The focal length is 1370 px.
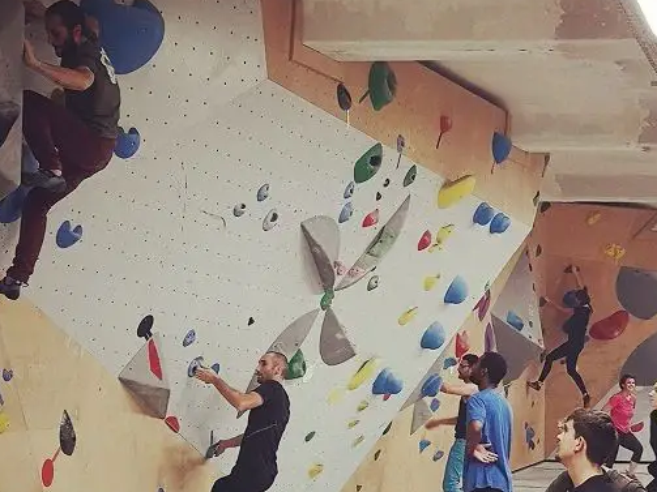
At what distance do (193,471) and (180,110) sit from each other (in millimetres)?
2363

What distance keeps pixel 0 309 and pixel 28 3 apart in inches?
52.7

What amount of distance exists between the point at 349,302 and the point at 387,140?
122 cm

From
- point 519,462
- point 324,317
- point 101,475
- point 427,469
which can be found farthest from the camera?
point 519,462

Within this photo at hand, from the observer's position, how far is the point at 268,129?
7.59 meters

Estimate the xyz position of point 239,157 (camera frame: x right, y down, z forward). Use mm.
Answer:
(-479, -479, 7444)

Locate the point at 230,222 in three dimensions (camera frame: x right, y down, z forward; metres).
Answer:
(-0.54, -0.13, 7.64)

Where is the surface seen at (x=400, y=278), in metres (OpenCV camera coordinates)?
(0.55, 0.25, 10.39)

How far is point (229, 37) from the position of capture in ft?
23.2

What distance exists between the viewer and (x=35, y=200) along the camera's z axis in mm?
5898

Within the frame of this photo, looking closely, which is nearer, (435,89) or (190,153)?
(190,153)

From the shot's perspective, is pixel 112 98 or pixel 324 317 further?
pixel 324 317

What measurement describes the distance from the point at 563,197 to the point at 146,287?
9357 mm

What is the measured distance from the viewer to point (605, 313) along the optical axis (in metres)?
18.8

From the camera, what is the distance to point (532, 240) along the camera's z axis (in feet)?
57.4

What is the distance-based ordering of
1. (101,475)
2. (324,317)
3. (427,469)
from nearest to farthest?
(101,475)
(324,317)
(427,469)

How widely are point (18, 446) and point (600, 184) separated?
33.7 feet

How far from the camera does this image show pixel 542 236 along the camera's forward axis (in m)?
18.4

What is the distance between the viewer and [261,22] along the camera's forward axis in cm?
741

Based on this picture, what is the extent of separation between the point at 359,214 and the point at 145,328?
2.31 meters

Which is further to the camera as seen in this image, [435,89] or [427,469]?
[427,469]

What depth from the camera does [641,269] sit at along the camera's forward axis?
18.9m

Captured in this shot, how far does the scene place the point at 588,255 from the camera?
18.8 metres
